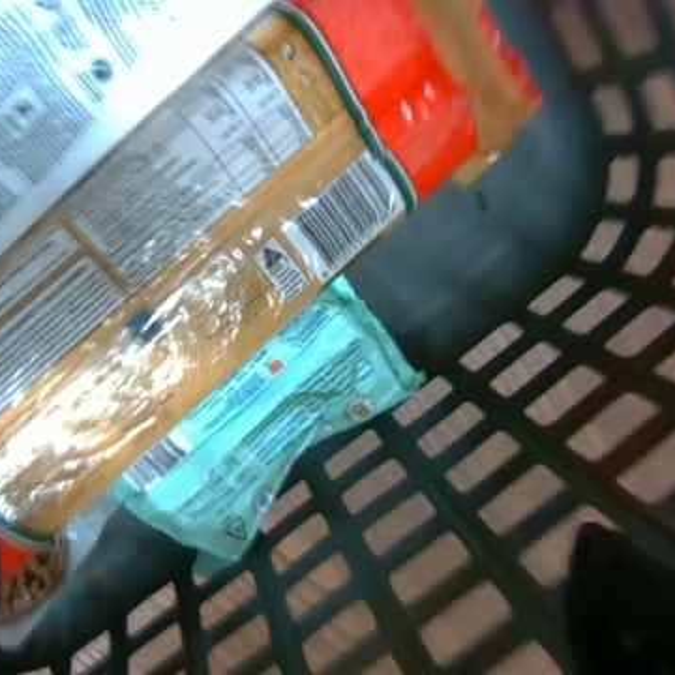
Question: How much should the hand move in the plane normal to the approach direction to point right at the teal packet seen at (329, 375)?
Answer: You'd move 1 inch right and 2 inches down.

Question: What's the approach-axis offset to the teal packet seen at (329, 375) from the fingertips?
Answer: About 6 inches along the axis.

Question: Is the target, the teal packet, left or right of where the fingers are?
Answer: I'm going with right.

